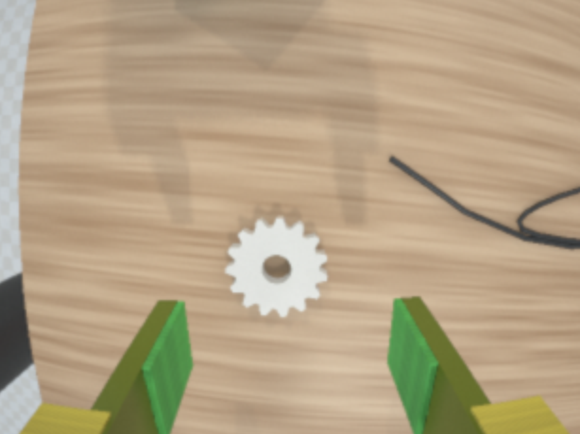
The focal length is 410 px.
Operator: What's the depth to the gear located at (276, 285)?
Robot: roughly 16.5 cm
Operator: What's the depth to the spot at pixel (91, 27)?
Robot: roughly 15.8 cm
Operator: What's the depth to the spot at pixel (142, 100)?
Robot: roughly 16.3 cm
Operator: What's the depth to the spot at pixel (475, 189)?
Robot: roughly 16.6 cm
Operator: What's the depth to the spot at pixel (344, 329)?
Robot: roughly 17.6 cm
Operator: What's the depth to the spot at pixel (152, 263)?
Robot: roughly 17.3 cm
